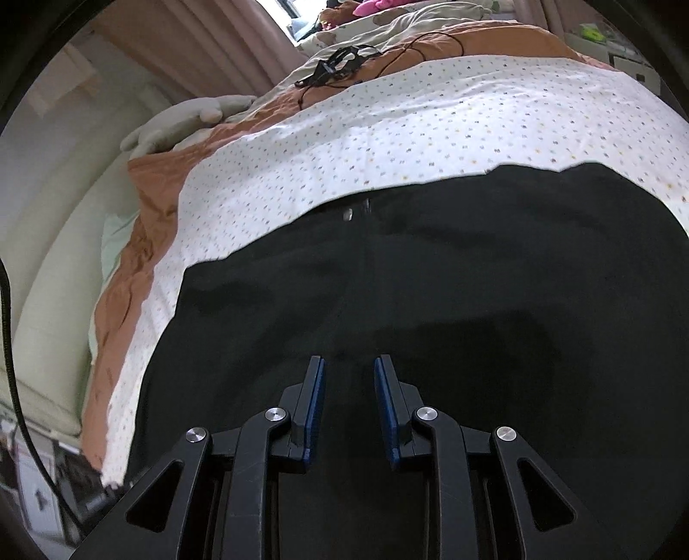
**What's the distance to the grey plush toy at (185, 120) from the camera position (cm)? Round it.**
71

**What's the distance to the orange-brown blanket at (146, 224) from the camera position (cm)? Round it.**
71

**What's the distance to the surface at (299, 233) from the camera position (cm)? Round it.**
29

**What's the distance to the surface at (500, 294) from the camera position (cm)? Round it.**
16

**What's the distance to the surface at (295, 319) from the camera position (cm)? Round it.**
23

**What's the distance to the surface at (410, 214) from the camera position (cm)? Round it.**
23

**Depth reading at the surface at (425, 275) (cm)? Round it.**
19

